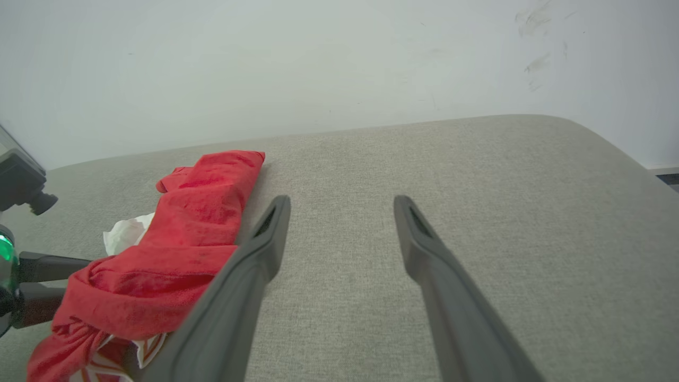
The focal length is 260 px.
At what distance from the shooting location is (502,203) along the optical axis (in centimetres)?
25.3

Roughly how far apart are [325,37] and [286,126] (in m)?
0.216

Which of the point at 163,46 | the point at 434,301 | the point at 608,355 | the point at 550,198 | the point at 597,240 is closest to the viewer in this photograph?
the point at 434,301

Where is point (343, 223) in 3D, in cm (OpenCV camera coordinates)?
(0.5, 3.5, 25.8)

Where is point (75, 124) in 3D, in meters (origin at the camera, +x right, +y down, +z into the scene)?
(-0.713, -0.172, 0.668)

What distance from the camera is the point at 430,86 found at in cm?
55.2

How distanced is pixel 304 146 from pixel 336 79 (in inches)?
9.17

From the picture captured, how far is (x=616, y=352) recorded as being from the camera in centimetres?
14.9

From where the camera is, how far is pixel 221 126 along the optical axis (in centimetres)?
64.1

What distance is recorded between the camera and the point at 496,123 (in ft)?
1.282

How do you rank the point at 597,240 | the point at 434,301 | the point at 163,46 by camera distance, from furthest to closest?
the point at 163,46 → the point at 597,240 → the point at 434,301

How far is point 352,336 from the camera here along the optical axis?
18.1 centimetres

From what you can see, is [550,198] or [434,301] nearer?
[434,301]

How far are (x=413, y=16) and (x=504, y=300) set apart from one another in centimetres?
50.0

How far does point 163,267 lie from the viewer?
0.559 feet

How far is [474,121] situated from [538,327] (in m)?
0.321

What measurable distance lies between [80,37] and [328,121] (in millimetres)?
574

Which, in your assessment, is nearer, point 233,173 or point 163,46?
point 233,173

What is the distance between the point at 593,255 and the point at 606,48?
544 mm

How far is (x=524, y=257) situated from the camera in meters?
0.207

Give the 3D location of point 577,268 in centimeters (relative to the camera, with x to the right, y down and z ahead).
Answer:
(18.7, 6.3, 19.4)

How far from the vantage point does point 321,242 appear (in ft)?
0.801

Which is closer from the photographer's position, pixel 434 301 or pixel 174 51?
pixel 434 301
